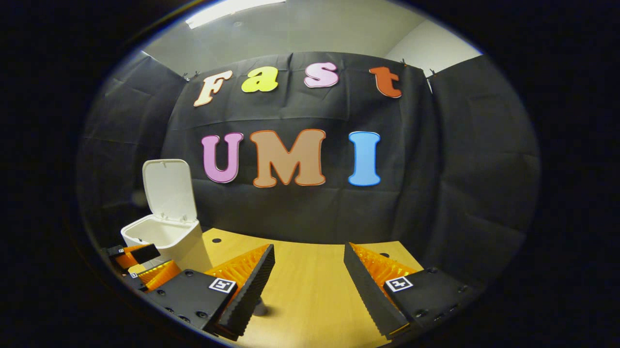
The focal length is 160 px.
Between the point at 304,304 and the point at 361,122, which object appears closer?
the point at 304,304

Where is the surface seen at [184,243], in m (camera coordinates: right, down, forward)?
(-0.274, 0.140, 0.259)

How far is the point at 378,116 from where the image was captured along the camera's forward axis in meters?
0.690

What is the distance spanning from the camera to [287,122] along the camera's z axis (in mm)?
728

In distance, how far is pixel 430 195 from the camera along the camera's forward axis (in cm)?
71.2

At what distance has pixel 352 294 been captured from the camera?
1.329 ft

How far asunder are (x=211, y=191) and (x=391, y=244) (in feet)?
3.503

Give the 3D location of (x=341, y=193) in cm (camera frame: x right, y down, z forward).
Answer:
(17.4, 2.1, 75.6)

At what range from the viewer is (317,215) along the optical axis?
782mm

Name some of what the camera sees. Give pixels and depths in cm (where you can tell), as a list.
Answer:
- bin [162, 237]
- table [310, 290]: 44.3 cm

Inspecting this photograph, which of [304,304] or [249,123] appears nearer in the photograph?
[304,304]

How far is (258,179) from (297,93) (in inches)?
22.43

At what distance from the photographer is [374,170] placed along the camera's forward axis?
2.383 ft

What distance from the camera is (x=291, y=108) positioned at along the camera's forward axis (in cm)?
72.1

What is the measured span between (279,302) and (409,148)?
96.4cm

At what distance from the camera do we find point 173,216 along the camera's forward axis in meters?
0.328

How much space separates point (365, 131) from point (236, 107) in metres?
0.730

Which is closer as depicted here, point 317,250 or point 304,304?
point 304,304
